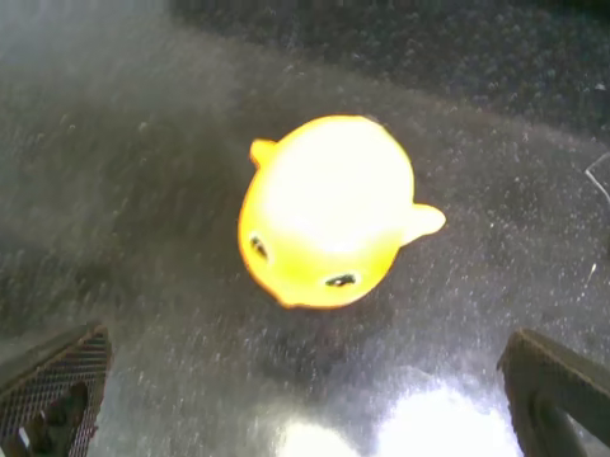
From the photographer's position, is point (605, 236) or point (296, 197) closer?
point (296, 197)

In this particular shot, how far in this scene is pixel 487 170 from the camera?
0.27 metres

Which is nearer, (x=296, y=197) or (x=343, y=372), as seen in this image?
(x=296, y=197)

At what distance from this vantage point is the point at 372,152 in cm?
13.6

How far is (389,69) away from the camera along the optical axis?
28.5 centimetres

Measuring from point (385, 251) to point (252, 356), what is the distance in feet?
0.48

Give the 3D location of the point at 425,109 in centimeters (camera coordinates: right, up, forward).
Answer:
(8.0, 7.9, 27.8)

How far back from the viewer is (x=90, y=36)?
30.4cm

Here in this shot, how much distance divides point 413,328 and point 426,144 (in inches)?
4.65

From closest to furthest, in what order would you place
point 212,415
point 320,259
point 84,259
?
point 320,259
point 212,415
point 84,259

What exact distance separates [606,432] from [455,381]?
0.19m

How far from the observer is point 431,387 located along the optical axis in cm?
24.3

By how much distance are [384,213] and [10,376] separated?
0.344 feet

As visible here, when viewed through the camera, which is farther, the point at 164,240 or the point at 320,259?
the point at 164,240

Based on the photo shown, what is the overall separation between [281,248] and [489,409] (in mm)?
183

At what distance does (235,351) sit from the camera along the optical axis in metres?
0.25

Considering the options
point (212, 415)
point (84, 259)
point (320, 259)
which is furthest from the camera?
point (84, 259)

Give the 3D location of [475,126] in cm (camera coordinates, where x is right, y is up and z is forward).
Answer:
(11.1, 6.7, 27.4)

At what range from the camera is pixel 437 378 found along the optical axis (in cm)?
24.4

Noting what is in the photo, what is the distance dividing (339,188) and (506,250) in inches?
6.76

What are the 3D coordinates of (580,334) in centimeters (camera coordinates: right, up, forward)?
(15.9, -6.2, 24.7)

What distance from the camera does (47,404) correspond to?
2.97 inches

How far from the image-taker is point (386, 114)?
0.28 metres
